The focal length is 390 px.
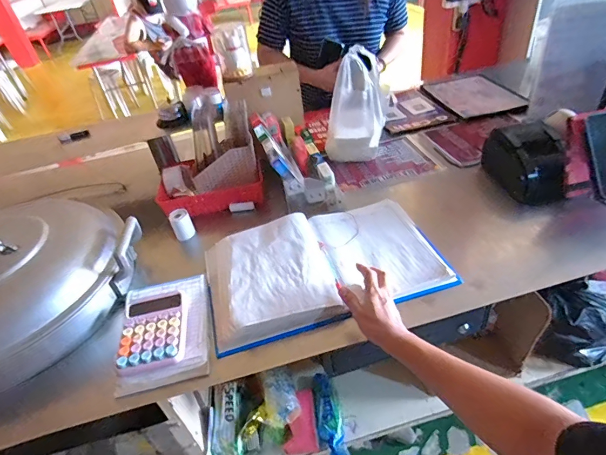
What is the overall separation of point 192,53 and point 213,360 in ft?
2.549

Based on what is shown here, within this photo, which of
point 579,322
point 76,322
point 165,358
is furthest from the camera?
point 579,322

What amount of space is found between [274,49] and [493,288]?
108.2cm

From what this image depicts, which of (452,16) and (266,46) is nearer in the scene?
(266,46)

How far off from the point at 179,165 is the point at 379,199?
52.7 centimetres

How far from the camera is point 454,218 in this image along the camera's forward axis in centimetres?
86.5

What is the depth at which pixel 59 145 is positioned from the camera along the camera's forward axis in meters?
1.042

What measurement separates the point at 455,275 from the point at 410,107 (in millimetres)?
777

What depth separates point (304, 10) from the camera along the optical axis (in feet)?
4.259

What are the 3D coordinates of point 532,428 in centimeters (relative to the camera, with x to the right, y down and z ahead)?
(24.7, 21.6, 42.2)

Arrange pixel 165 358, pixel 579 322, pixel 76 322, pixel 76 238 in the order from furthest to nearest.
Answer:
pixel 579 322
pixel 76 238
pixel 76 322
pixel 165 358

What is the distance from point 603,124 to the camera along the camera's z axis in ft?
2.438

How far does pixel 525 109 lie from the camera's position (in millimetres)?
1112

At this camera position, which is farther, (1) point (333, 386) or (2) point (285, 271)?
(1) point (333, 386)

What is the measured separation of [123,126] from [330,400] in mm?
930

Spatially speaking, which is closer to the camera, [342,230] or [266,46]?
[342,230]

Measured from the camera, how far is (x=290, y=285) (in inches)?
27.68

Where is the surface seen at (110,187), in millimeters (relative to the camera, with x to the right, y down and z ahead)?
(-552, -115, 1125)

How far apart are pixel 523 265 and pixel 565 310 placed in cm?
40.5

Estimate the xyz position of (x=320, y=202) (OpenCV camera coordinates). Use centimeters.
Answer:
(3.9, -5.7, 89.0)

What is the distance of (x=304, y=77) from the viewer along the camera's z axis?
136.9cm

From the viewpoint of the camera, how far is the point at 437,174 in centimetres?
99.1

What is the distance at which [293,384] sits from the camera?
996mm
